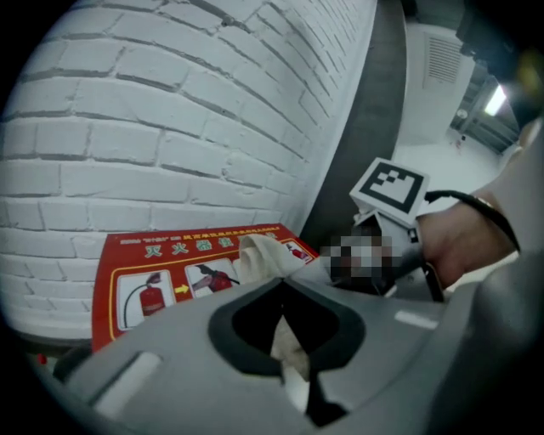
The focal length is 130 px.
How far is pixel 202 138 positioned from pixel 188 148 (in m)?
0.030

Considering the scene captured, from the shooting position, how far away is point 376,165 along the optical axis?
0.369 feet

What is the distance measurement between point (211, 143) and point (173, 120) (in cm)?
7.6

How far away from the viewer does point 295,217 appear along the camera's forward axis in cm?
49.3

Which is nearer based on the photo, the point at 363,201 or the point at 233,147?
the point at 363,201

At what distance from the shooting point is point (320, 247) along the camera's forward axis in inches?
18.45

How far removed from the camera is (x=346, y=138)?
400 millimetres

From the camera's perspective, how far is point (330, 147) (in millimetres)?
425

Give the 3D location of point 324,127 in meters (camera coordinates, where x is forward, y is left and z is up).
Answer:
(0.378, -0.168, 0.312)

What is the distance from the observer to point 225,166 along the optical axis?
0.242 m

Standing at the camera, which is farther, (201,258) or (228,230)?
(228,230)

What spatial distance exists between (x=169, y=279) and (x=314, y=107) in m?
0.502

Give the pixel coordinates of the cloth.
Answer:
(260,255)

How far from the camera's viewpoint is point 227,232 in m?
0.226

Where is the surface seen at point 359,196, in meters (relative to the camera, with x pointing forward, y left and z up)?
(0.108, -0.079, 0.019)

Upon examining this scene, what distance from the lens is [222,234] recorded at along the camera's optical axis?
0.700ft

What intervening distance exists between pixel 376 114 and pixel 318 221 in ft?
1.534

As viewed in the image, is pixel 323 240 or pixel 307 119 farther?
pixel 323 240
